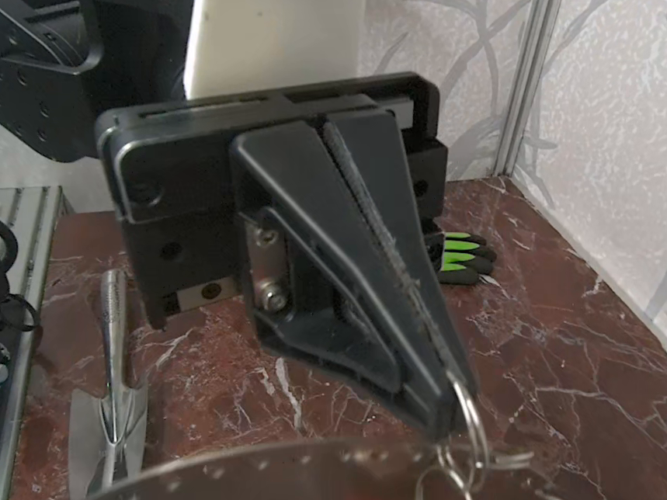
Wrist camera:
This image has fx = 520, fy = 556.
The spot at <518, 283> sits 70.4 centimetres from the camera.
The spot at <550, 276> appears at a camera distance of 72.0 centimetres.
In the depth comparison of the spot at <227, 88> and the spot at <562, 227>, the closer one is the spot at <227, 88>.
In the comparison between the spot at <660, 73> and the spot at <200, 256>, the closer to the camera is the spot at <200, 256>.
The camera depth at the spot at <45, 365> is 58.0 centimetres.
The direct distance between the spot at <227, 88> and the spot at <200, 256> works out to 4.6 centimetres.
The real-world distance between the spot at <550, 276> and the spot at <562, 227> is approximately 13.3 centimetres.
